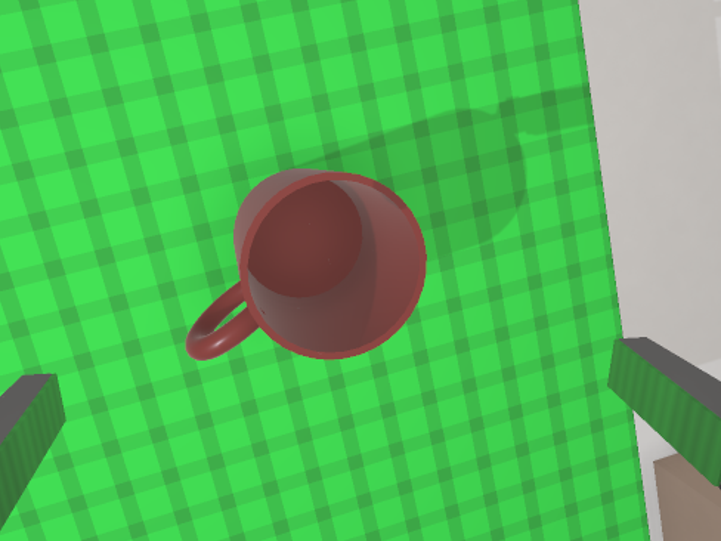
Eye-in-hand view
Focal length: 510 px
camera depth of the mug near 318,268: 28.0 centimetres.
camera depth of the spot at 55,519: 27.4 centimetres.
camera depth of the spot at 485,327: 31.9 centimetres.
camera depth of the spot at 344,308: 25.1 centimetres.
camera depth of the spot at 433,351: 31.4 centimetres.
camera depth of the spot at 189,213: 25.9 centimetres.
